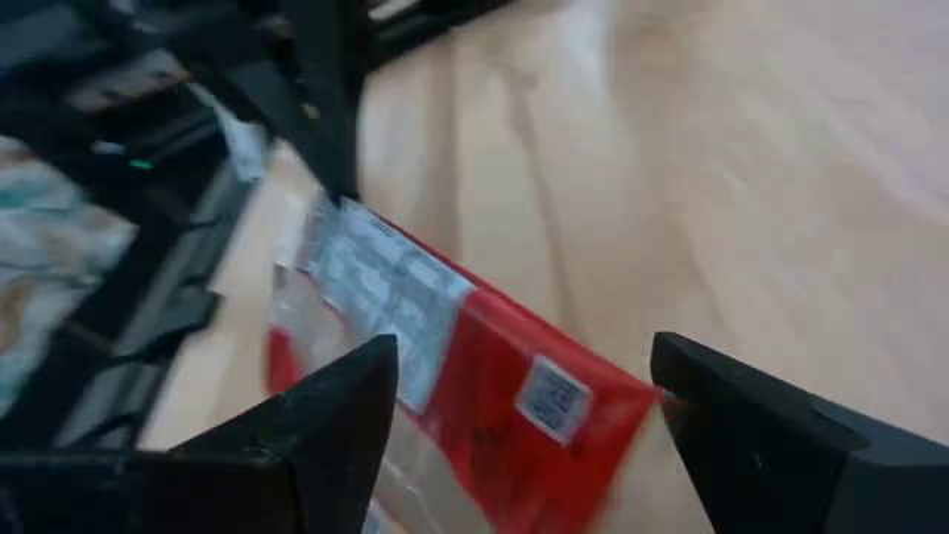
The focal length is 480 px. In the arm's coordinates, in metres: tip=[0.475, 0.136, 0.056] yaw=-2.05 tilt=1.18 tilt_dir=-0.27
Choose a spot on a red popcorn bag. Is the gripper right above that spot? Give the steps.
Red popcorn bag: pixel (522, 413)
Spot straight below the gripper: (522, 350)
Gap right in the image ≈ -0.001 m
Gap up in the image ≈ -0.015 m
Image right, in the arm's axes = (cos(yaw), sin(yaw)) = (cos(-2.05), sin(-2.05)) = (-0.461, -0.887)
Image up, in the arm's axes = (-sin(yaw), cos(yaw)) = (0.887, -0.461)
Move = gap right * image right + gap up * image up = -0.001 * (-0.461, -0.887) + (-0.015) * (0.887, -0.461) = (-0.013, 0.008) m
Goal = tip + move = (0.475, 0.136) + (-0.013, 0.008) = (0.462, 0.144) m
Distance to move = sqrt((-0.013)^2 + 0.008^2) = 0.015 m
Lined up (within 0.02 m)? 0.015 < 0.02, so yes
